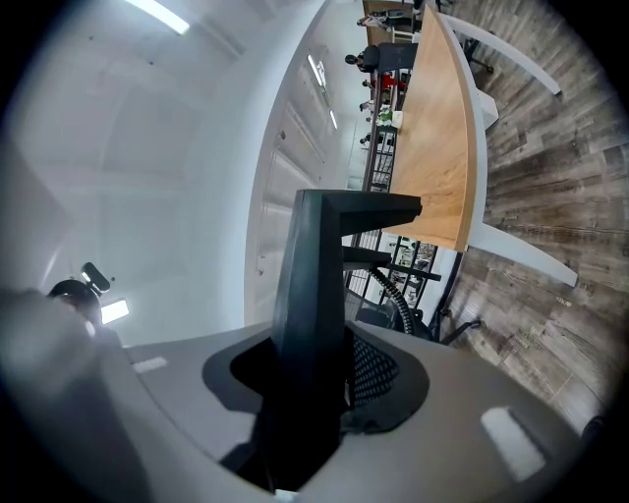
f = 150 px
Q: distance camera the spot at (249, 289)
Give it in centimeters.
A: About 202.2 centimeters.
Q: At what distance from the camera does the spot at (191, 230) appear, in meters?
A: About 1.723 meters.
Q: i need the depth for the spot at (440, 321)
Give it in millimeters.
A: About 1026 millimeters.
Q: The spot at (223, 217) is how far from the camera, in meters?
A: About 1.769 meters.
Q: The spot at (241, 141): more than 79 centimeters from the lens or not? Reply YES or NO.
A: YES.
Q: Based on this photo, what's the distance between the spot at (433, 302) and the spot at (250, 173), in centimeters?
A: About 253.1 centimeters.
